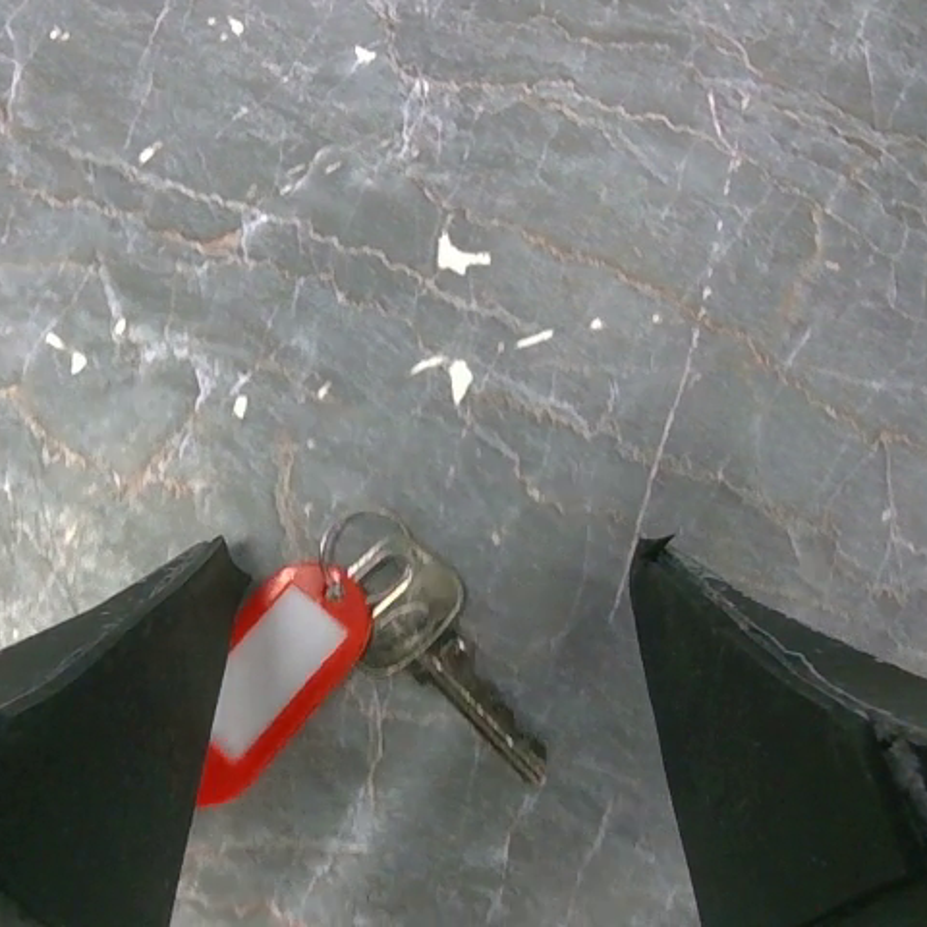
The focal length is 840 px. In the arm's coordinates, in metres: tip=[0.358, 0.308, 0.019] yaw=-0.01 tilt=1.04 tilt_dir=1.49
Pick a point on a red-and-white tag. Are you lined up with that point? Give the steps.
Red-and-white tag: at (279, 680)
Spot straight below the gripper: (425, 561)
Error right in the picture ≈ -0.027 m
Error up in the picture ≈ -0.021 m
Picture right, in the arm's axes = (cos(yaw), sin(yaw)) = (cos(-0.01), sin(-0.01)) = (1.000, -0.010)
Picture up, in the arm's axes = (-sin(yaw), cos(yaw)) = (0.010, 1.000)
Move = error right × picture right + error up × picture up = -0.027 × (1.000, -0.010) + (-0.021) × (0.010, 1.000) = (-0.027, -0.021) m
Goal = tip + move = (0.358, 0.308) + (-0.027, -0.021) = (0.331, 0.287) m
Distance to move = √((-0.027)² + (-0.021)²) = 0.034 m
Lined up (within 0.02 m)? 0.034 ≥ 0.02, so no
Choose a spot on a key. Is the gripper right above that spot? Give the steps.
Key: at (460, 667)
Spot straight below the gripper: (425, 561)
Error right in the picture ≈ 0.006 m
Error up in the picture ≈ -0.019 m
Picture right, in the arm's axes = (cos(yaw), sin(yaw)) = (cos(-0.01), sin(-0.01)) = (1.000, -0.010)
Picture up, in the arm's axes = (-sin(yaw), cos(yaw)) = (0.010, 1.000)
Move = error right × picture right + error up × picture up = 0.006 × (1.000, -0.010) + (-0.019) × (0.010, 1.000) = (0.006, -0.019) m
Goal = tip + move = (0.358, 0.308) + (0.006, -0.019) = (0.364, 0.289) m
Distance to move = √(0.006² + (-0.019)²) = 0.01992 m
Lined up (within 0.02 m)? 0.01992 < 0.02, so yes
